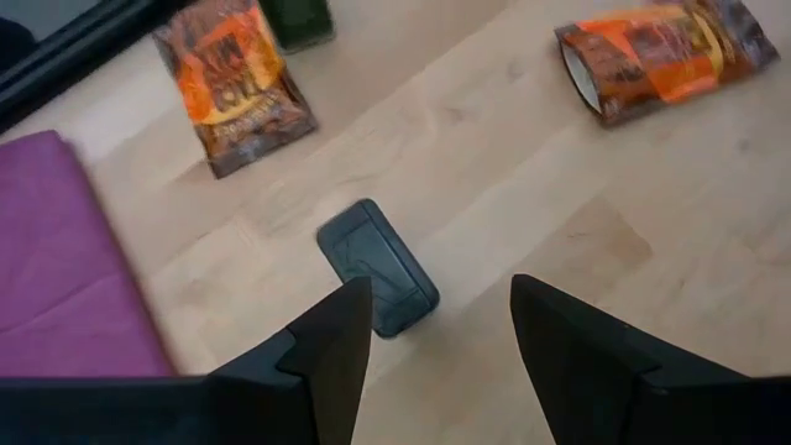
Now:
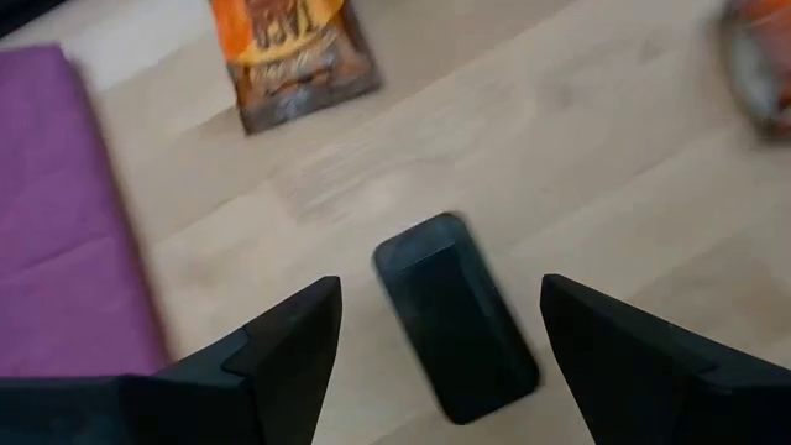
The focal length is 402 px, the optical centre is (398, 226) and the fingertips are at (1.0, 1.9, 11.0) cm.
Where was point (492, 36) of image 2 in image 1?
[397, 78]
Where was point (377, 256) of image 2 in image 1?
[318, 234]
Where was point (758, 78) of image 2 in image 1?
[586, 84]
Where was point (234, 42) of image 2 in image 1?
[199, 110]
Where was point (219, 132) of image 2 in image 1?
[194, 181]
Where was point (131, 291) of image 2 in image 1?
[136, 315]
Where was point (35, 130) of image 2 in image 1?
[40, 200]
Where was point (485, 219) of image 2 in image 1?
[412, 213]
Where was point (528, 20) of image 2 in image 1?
[422, 63]
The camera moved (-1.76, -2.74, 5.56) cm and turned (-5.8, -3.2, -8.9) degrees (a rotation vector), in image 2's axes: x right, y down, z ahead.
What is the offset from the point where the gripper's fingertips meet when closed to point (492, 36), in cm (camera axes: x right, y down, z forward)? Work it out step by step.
Match in image 1: (397, 78)
Lens distortion: small
With the camera's turn undone = (397, 78) rotated by (5.8, 3.2, 8.9) degrees = (447, 33)
Shift in x = 447 − 492 = -45 px
Pixels from centre = 447 − 398 = 49 px
Depth = (focal length × move right − pixels from centre × move ahead) ÷ shift = (402 × (-1.76) − 49 × 5.56) ÷ (-45) = (-707.52 − 272.44) ÷ (-45) = -979.96 ÷ (-45) = 21.8 cm
Right of the camera = (x − centre x) × depth ÷ focal length = (492 − 398) × 21.8 ÷ 402 = 5.1 cm
Down from the camera = (y − centre y) × depth ÷ focal length = (36 − 226) × 21.8 ÷ 402 = -10.3 cm
Offset = (right, down, depth) − fingertips = (5.1, -10.3, 21.8) − (1.0, 1.9, 11.0) = (4.1, -12.2, 10.8) cm
Between the fingers? no
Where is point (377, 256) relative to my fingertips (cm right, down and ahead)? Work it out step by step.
Match in image 1: (318, 234)
Lens distortion: small
With the camera's turn undone = (318, 234) rotated by (5.8, 3.2, 8.9) degrees = (344, 183)
Shift in y = 183 − 256 = -73 px
Pixels from centre = 183 − 226 = -43 px
Depth = (focal length × move down − pixels from centre × move ahead) ÷ shift = (402 × (-2.74) − (-43) × 5.56) ÷ (-73) = (-1101.48 − (-239.08)) ÷ (-73) = -862.4 ÷ (-73) = 11.8 cm
Right of the camera = (x − centre x) × depth ÷ focal length = (377 − 398) × 11.8 ÷ 402 = -0.6 cm
Down from the camera = (y − centre y) × depth ÷ focal length = (256 − 226) × 11.8 ÷ 402 = 0.9 cm
Offset = (right, down, depth) − fingertips = (-0.6, 0.9, 11.8) − (1.0, 1.9, 11.0) = (-1.6, -1.0, 0.8) cm
Between the fingers? maybe
